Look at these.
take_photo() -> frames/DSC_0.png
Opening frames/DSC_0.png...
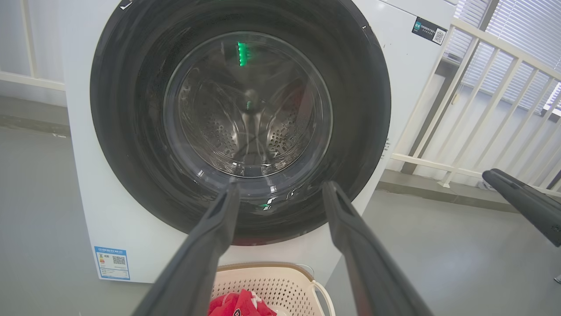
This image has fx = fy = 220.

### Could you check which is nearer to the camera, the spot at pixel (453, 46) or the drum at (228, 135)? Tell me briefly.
The drum at (228, 135) sits closer.

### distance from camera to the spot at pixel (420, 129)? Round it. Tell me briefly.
I'd estimate 147 centimetres.

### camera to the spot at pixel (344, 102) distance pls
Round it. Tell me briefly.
Looks like 36 centimetres.

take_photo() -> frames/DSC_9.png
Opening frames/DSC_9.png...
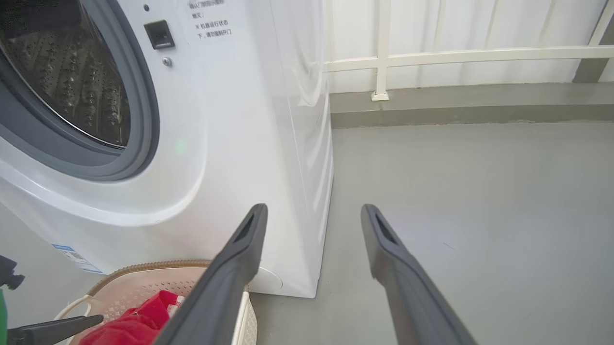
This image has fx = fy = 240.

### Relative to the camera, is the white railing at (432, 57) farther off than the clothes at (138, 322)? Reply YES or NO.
YES

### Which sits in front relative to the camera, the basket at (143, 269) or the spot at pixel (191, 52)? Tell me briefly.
The spot at pixel (191, 52), by the look of it.

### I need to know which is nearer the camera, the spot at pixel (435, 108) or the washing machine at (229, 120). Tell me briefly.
The washing machine at (229, 120) is nearer.

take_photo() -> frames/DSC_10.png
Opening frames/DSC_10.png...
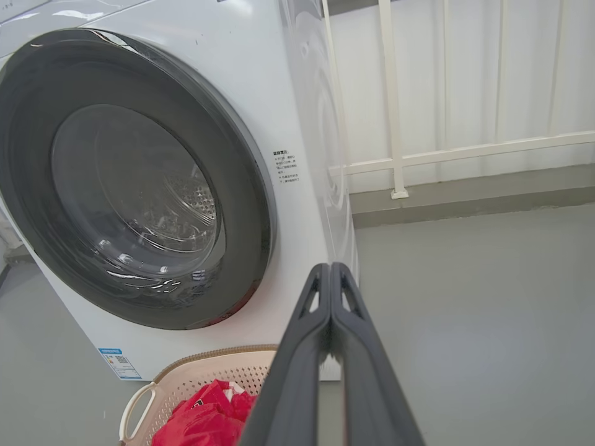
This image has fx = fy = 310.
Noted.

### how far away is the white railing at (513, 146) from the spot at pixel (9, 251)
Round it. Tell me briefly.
Best guess: 234 centimetres.

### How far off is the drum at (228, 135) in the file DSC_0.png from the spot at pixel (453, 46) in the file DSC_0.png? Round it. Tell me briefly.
~152 centimetres

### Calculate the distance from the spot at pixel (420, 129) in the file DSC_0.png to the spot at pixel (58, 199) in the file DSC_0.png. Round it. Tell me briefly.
My estimate is 192 centimetres.

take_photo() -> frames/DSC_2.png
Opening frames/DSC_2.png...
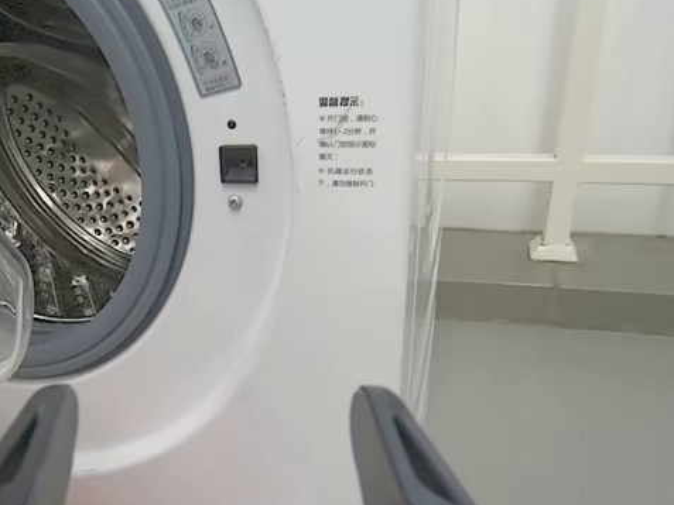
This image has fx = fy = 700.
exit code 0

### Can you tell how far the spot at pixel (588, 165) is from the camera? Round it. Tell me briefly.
114 centimetres or so.

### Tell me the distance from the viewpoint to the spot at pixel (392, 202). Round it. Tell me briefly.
It's 37 centimetres away.

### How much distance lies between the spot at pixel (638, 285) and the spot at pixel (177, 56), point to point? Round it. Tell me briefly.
Looks like 93 centimetres.

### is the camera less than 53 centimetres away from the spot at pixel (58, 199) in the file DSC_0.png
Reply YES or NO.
NO

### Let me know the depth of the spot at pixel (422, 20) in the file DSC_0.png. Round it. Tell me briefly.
Looks like 34 centimetres.

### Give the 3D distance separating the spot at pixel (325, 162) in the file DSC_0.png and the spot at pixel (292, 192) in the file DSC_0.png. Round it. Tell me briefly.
Roughly 9 centimetres in a straight line.

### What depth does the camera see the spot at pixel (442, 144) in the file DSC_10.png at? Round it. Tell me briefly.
Somewhere near 117 centimetres.

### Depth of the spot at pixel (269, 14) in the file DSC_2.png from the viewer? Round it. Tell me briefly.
Depth: 34 centimetres.

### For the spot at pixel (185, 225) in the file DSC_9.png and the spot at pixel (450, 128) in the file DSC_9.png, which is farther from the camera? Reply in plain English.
The spot at pixel (450, 128) in the file DSC_9.png, I'd say.

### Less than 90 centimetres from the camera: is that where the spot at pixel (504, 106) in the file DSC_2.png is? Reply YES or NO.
NO

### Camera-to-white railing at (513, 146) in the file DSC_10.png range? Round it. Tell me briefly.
Looks like 107 centimetres.

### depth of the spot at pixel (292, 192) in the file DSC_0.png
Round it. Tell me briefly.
44 centimetres, roughly.

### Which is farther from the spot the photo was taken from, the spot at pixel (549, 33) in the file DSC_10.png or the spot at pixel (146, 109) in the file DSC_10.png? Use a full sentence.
I'd go with the spot at pixel (549, 33) in the file DSC_10.png.

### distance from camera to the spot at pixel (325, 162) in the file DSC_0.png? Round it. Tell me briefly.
Its depth is about 41 centimetres.

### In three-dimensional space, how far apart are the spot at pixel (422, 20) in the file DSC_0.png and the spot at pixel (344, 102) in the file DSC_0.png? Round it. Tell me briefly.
It comes to 19 centimetres.

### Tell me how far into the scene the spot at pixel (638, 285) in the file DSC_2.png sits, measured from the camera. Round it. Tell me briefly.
About 113 centimetres.

